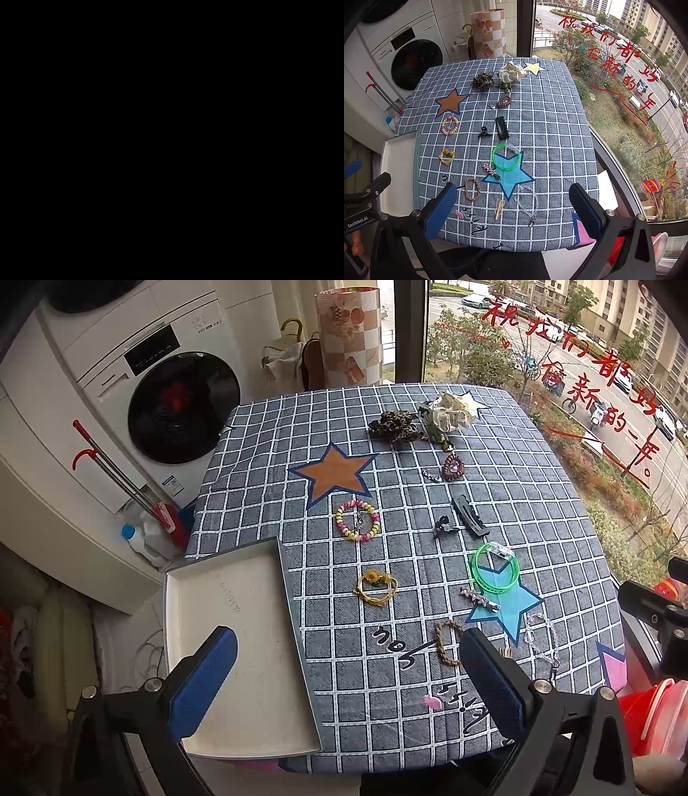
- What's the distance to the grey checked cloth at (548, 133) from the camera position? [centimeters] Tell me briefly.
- Its depth is about 39.1 centimeters.
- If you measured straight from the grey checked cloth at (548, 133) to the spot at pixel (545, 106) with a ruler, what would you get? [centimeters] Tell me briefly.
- Close to 10.9 centimeters.
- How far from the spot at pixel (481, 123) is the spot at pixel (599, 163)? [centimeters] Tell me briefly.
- About 81.3 centimeters.
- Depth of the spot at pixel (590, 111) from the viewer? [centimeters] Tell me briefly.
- Depth: 74.2 centimeters.
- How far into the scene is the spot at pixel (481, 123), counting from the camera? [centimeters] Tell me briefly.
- 40.7 centimeters.
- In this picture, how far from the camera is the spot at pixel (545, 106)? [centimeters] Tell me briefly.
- Around 43.2 centimeters.
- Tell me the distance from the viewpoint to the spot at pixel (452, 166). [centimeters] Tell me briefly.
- Approximately 35.5 centimeters.
